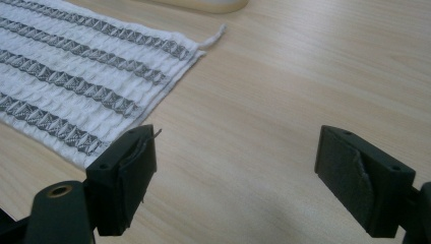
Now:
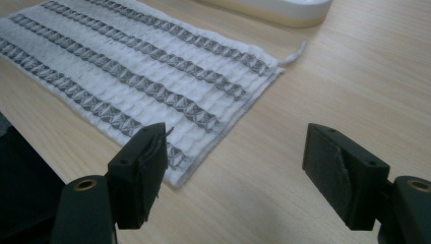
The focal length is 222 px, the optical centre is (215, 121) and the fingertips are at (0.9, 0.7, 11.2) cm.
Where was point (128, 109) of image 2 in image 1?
[46, 105]
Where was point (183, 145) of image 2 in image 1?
[100, 132]
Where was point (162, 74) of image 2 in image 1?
[82, 68]
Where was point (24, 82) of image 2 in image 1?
out of view
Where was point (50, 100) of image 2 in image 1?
out of view
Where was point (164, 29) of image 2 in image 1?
[87, 26]
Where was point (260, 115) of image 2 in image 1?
[182, 97]
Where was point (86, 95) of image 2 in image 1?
[1, 96]
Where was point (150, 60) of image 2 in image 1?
[72, 56]
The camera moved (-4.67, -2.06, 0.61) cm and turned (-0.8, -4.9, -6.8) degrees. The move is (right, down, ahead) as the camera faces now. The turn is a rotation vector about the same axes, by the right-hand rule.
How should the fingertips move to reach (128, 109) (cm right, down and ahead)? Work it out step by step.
Same point in image 1: (46, 105)
Lens distortion: small
Corrected for the turn = (46, 105) rotated by (0.8, 4.9, 6.8) degrees = (77, 85)
Disparity in x = 77 − 128 = -51 px
Pixels from centre = 77 − 215 = -138 px
Depth = (focal length × move right − pixels from centre × move ahead) ÷ disparity = (222 × (-4.67) − (-138) × 0.61) ÷ (-51) = (-1036.74 − (-84.18)) ÷ (-51) = -952.56 ÷ (-51) = 18.7 cm
Right of the camera = (x − centre x) × depth ÷ focal length = (128 − 215) × 18.7 ÷ 222 = -7.3 cm
Down from the camera = (y − centre y) × depth ÷ focal length = (109 − 121) × 18.7 ÷ 222 = -1.0 cm
From the fingertips = (right, down, depth) − fingertips = (-7.3, -1.0, 18.7) − (0.9, 0.7, 11.2) = (-8.2, -1.7, 7.5) cm
Is that point where the fingertips would close? no
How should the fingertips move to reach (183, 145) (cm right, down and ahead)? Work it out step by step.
Same point in image 1: (100, 132)
Lens distortion: small
Corrected for the turn = (100, 132) rotated by (0.8, 4.9, 6.8) degrees = (123, 116)
Disparity in x = 123 − 183 = -60 px
Pixels from centre = 123 − 215 = -92 px
Depth = (focal length × move right − pixels from centre × move ahead) ÷ disparity = (222 × (-4.67) − (-92) × 0.61) ÷ (-60) = (-1036.74 − (-56.12)) ÷ (-60) = -980.62 ÷ (-60) = 16.3 cm
Right of the camera = (x − centre x) × depth ÷ focal length = (183 − 215) × 16.3 ÷ 222 = -2.3 cm
Down from the camera = (y − centre y) × depth ÷ focal length = (145 − 121) × 16.3 ÷ 222 = 1.8 cm
From the fingertips = (right, down, depth) − fingertips = (-2.3, 1.8, 16.3) − (0.9, 0.7, 11.2) = (-3.2, 1.1, 5.1) cm
Is that point where the fingertips would close? no
